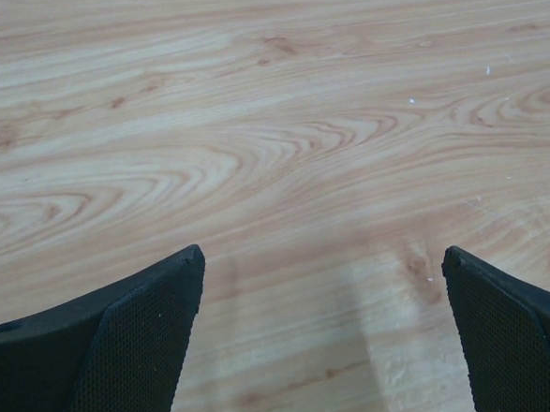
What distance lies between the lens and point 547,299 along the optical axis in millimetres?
89

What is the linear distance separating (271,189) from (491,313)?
148mm

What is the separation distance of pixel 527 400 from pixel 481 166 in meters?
0.18

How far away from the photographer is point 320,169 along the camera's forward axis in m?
0.24

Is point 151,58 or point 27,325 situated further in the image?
point 151,58

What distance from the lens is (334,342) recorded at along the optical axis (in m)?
0.19

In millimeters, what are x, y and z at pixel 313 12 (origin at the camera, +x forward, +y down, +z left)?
(295, -143, -29)

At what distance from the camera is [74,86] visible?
273 millimetres

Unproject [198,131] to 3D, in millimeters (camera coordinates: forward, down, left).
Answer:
(253, -45, 46)

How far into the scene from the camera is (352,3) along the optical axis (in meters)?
0.30

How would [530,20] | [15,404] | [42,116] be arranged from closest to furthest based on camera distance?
1. [15,404]
2. [42,116]
3. [530,20]

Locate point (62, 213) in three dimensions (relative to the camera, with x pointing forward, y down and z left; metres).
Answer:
(0.234, 0.004, 0.114)

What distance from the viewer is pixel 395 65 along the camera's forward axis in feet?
0.89

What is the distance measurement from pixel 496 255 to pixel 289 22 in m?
0.21

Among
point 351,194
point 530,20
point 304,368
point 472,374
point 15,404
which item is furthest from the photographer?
point 530,20

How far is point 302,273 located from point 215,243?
0.05 metres

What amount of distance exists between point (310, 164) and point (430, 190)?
0.236ft

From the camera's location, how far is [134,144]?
25.1 centimetres

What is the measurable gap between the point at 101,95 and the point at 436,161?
0.21 meters

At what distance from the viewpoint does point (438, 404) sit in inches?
7.04

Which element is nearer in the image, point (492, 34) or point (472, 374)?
point (472, 374)

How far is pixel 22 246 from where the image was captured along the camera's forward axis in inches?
8.91

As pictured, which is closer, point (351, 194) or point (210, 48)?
point (351, 194)
